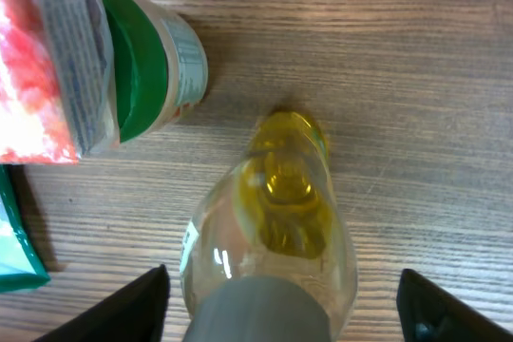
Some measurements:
With y measured downward from the top of the image, whose center has the higher y number, the green packet at pixel 12,267 or the green ribbed lid?
A: the green packet
B: the green ribbed lid
=> A
Is this statement false or true: the green packet at pixel 12,267 is not to the left of the green ribbed lid?
A: false
B: true
=> A
In a photo editor, should I drag the green ribbed lid right or left to bring it horizontally closer to the green packet at pixel 12,267?
A: right
B: left
=> B
